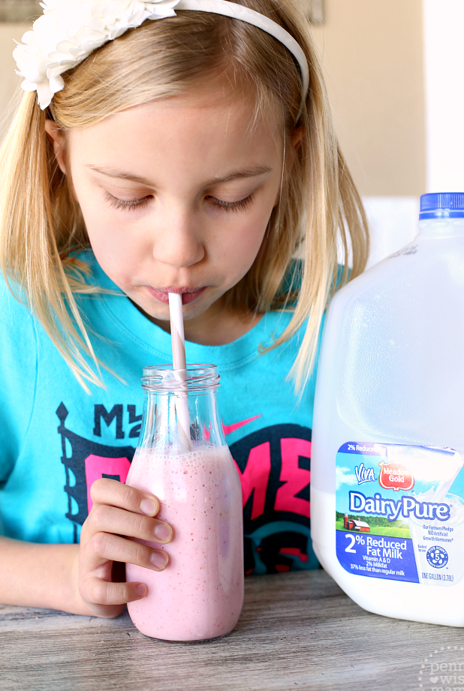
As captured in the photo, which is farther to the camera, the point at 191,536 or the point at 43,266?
the point at 43,266

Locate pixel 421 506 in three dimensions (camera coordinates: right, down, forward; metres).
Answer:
(0.15, 0.13, 0.53)

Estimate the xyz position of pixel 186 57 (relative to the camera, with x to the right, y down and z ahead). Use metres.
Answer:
(-0.04, -0.25, 0.56)

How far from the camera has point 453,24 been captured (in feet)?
5.59

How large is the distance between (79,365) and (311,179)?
0.35 m

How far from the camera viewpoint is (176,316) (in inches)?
23.8

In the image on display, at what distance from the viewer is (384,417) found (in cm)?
55

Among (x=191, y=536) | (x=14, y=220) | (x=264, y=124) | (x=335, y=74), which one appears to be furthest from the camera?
(x=335, y=74)

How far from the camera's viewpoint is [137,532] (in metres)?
0.50

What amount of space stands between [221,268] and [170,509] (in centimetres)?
25

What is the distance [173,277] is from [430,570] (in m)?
0.34

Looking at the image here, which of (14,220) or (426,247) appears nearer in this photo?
(426,247)

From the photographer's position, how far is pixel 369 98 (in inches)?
71.2

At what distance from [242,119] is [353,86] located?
1.36 metres

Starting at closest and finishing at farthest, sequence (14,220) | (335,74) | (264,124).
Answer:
(264,124) < (14,220) < (335,74)

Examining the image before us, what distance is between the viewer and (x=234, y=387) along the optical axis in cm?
81

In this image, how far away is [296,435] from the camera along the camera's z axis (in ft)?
2.65

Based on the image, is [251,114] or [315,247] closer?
[251,114]

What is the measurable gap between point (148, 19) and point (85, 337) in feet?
1.13

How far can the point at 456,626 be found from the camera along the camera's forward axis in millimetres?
539

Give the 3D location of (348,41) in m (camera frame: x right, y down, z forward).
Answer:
(0.31, -0.82, 1.74)

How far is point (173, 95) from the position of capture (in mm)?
547

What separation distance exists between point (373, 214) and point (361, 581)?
56.1 inches
